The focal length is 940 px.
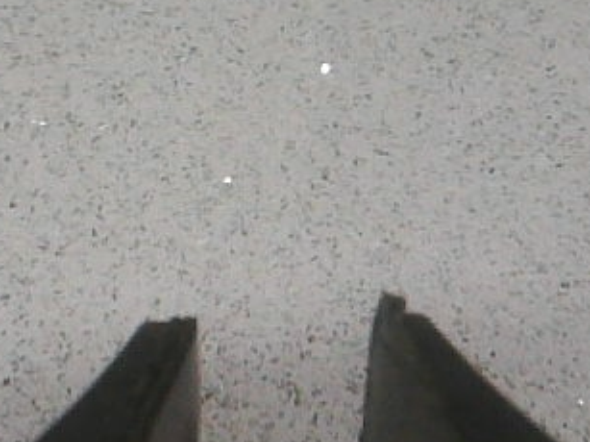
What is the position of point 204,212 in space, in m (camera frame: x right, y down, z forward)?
(-0.033, -0.003, 0.346)

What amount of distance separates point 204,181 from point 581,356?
14.7 centimetres

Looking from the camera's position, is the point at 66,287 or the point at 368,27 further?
the point at 368,27

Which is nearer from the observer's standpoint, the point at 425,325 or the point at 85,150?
the point at 425,325

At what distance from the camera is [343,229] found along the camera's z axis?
13.58 inches

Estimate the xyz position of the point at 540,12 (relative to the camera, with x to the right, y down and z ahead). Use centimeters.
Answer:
(10.1, -8.6, 38.6)

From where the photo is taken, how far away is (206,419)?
31.6cm

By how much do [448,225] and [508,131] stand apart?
0.047 meters

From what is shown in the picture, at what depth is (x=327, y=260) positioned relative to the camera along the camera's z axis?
1.116 ft

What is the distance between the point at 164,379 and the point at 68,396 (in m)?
0.230

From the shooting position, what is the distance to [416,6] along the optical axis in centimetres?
38.5

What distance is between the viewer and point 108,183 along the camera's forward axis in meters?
0.350

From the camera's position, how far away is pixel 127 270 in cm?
33.7

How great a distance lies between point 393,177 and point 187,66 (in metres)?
0.093

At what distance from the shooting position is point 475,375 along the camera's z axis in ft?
0.333

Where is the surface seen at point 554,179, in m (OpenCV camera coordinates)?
(0.097, -0.016, 0.355)

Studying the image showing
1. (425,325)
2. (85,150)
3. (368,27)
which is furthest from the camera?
(368,27)

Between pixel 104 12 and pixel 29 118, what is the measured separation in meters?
0.056

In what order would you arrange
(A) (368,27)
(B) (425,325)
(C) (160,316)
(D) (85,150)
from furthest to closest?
(A) (368,27)
(D) (85,150)
(C) (160,316)
(B) (425,325)

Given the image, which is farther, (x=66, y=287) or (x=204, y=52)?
(x=204, y=52)

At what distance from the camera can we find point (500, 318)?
334mm

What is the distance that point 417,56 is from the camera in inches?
14.80

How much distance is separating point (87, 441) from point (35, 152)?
0.282 meters
